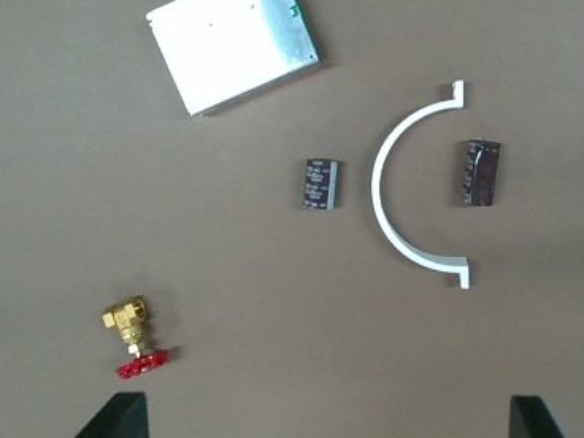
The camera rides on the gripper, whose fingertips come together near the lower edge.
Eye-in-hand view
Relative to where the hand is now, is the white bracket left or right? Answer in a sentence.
Compared with the jaws, the white bracket is off to the right.
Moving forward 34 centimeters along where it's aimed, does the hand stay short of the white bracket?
Yes.
